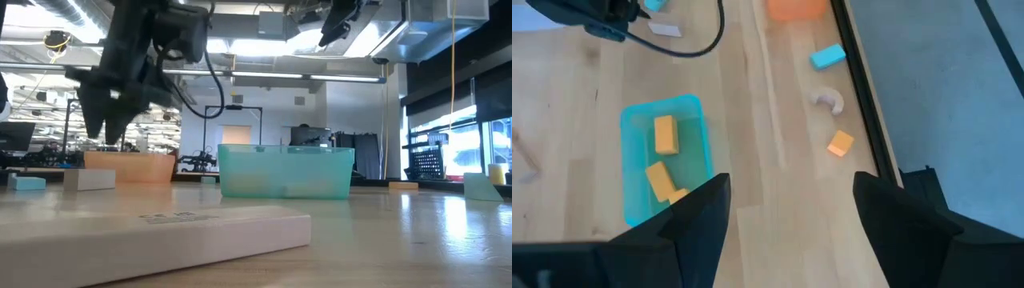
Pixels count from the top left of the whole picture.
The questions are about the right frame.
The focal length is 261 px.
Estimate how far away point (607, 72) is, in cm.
50.0
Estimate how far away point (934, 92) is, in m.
1.345
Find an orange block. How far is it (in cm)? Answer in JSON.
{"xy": [840, 144], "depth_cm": 42.2}
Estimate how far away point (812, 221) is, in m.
0.417
